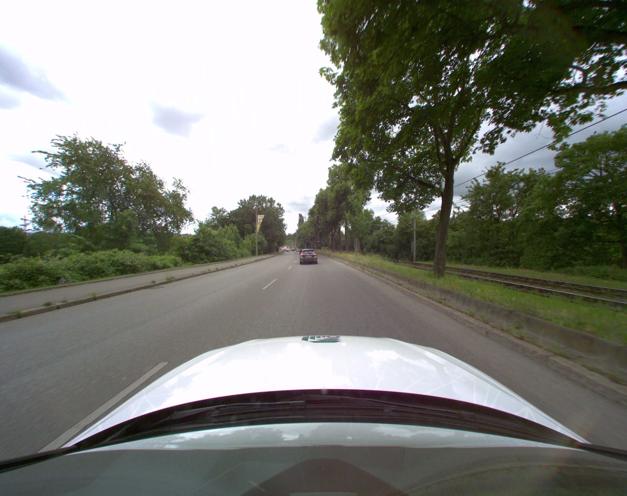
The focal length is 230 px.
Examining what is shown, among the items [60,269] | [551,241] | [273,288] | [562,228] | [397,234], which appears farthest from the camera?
[397,234]

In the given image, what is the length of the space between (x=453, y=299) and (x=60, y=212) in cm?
3221

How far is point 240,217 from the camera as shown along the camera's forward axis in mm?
62926

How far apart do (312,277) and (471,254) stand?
80.4 ft

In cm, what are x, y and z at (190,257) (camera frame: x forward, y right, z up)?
(2300, -1244, -100)

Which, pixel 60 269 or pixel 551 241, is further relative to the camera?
pixel 551 241

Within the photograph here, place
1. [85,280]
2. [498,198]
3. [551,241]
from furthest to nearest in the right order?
[498,198] → [551,241] → [85,280]

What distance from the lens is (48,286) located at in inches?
348

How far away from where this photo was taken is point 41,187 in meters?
24.8

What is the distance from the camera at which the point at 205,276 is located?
1356 cm

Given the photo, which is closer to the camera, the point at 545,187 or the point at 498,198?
the point at 545,187

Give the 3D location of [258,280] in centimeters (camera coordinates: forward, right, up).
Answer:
(1159, -291, -164)

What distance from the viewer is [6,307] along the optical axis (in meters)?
5.89

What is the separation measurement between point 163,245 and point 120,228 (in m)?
7.97

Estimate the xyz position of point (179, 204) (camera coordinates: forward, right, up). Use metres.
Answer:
(33.35, -19.65, 5.95)

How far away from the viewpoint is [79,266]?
1087 cm

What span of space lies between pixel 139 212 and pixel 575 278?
40.9m

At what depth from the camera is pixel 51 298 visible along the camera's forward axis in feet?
23.2

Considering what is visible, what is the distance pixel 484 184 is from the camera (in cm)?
2504

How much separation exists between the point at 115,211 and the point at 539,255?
4471cm

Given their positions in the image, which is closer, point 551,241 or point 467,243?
point 551,241

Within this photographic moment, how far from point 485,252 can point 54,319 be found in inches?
1243

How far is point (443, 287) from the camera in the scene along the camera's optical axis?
252 inches
